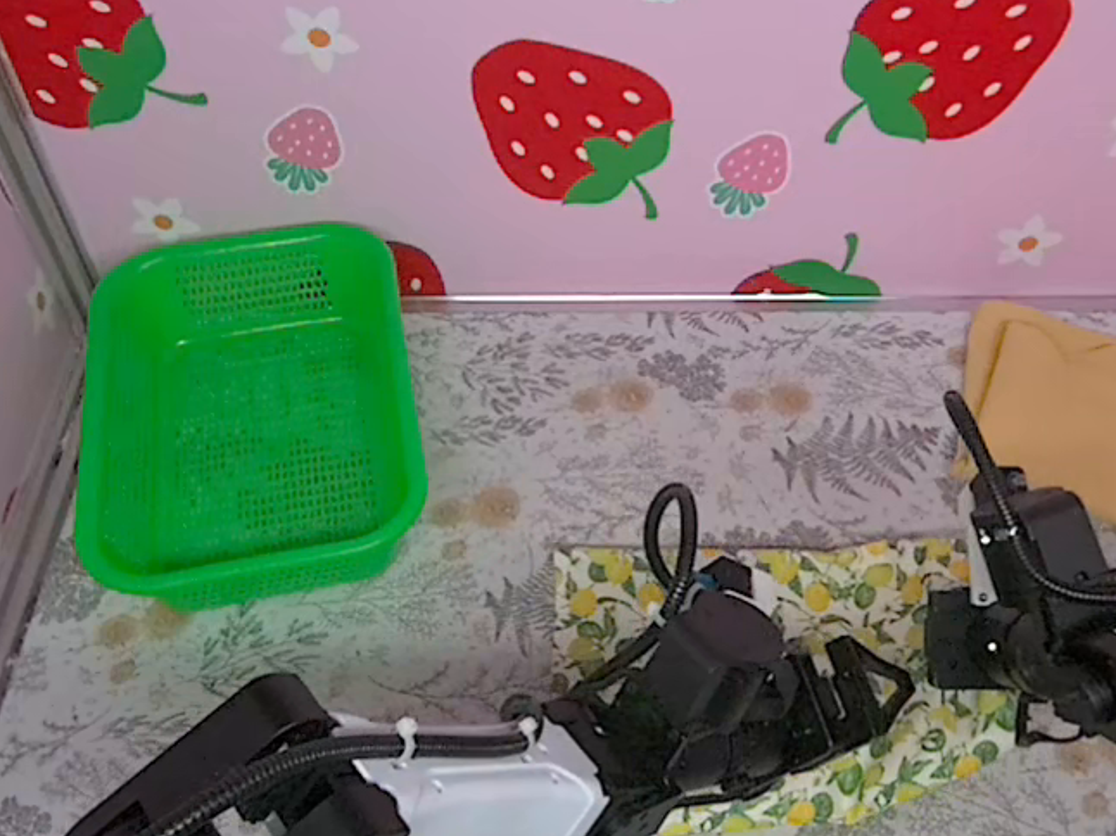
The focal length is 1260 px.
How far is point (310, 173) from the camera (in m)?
1.163
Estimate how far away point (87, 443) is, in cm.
102.1
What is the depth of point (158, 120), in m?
1.109
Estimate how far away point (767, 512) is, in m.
1.089
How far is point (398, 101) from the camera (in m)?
1.108
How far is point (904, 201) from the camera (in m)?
1.181
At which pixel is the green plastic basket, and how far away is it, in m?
(249, 430), 1.138 m
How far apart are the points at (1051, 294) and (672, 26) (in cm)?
48.9
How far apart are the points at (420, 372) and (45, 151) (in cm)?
38.5
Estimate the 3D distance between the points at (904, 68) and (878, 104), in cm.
3.8
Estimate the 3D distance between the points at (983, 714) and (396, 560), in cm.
48.0
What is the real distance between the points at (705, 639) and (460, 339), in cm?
60.9
